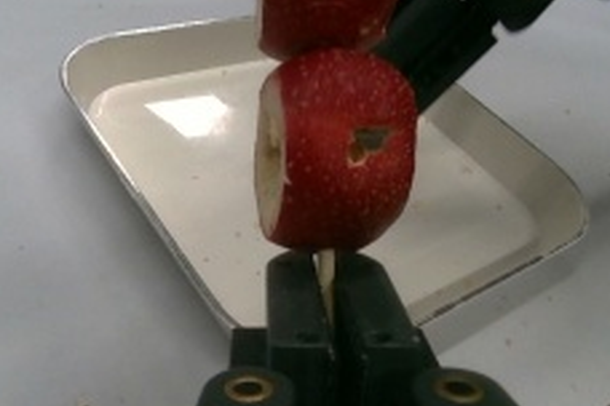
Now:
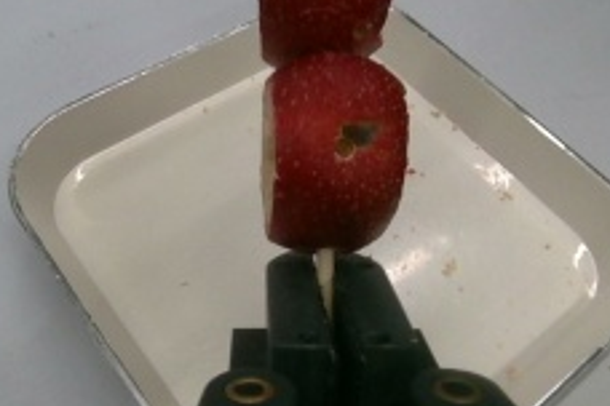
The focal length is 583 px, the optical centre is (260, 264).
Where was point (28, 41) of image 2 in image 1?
[76, 10]
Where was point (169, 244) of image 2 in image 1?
[182, 154]
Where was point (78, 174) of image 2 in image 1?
[109, 97]
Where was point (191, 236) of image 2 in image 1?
[201, 152]
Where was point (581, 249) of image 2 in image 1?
[525, 214]
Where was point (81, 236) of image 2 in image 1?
[106, 137]
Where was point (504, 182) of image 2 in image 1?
[463, 162]
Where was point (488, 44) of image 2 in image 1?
hidden
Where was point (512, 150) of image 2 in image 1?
[470, 137]
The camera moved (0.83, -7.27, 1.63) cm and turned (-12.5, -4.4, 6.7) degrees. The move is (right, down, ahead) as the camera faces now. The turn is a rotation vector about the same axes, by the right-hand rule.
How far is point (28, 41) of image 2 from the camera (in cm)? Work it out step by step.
Match in image 1: (76, 10)
Lens distortion: small
Without the rotation = (76, 10) rotated by (12.5, 4.4, -6.7) degrees = (66, -126)
Parallax in y = -126 - 41 = -167 px
Pixels from centre = -126 - 264 = -390 px
Depth = (focal length * move down - pixels from centre * move ahead) / parallax = (583 * (-7.27) - (-390) * 1.63) / (-167) = (-4238.41 - (-635.7)) / (-167) = -3602.71 / (-167) = 21.6 cm
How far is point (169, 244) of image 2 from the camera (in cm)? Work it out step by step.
Match in image 1: (182, 154)
Lens distortion: small
Without the rotation = (182, 154) rotated by (12.5, 4.4, -6.7) degrees = (203, 24)
Parallax in y = 24 - 244 = -220 px
Pixels from centre = 24 - 264 = -240 px
Depth = (focal length * move down - pixels from centre * move ahead) / parallax = (583 * (-7.27) - (-240) * 1.63) / (-220) = (-4238.41 - (-391.2)) / (-220) = -3847.21 / (-220) = 17.5 cm
